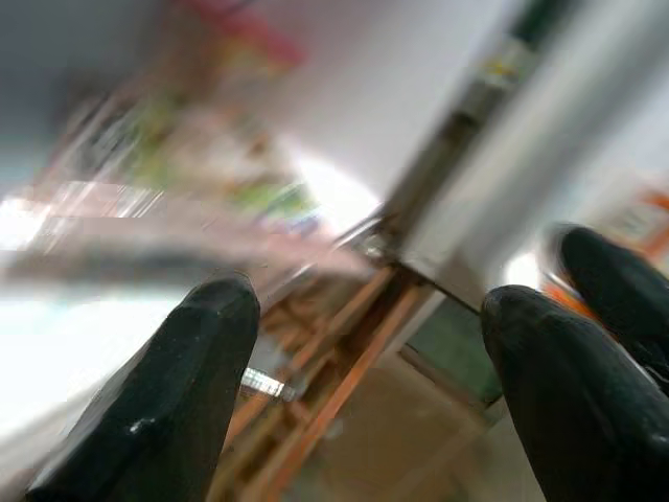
1. Estimate depth: the point at <324, 192>. Roughly is fine.
Roughly 321 millimeters
2. Report the depth value at the point at <218, 127>. Roughly is fine.
Roughly 299 millimeters
3. Checking: how far is the point at <235, 393> from my camera right now? Roughly is fine.
Roughly 89 millimeters
4. Depth to the point at <447, 480>, please. Roughly is fine.
Roughly 971 millimeters
5. Distance from camera to the point at <338, 142>: does it exceed 490 millimeters? Yes or no?
No
6. Looking at this photo, what's the depth of the point at <272, 68>? Roughly is fine.
Roughly 344 millimeters
7. Say the depth of the point at <228, 53>. Roughly is fine.
Roughly 309 millimeters
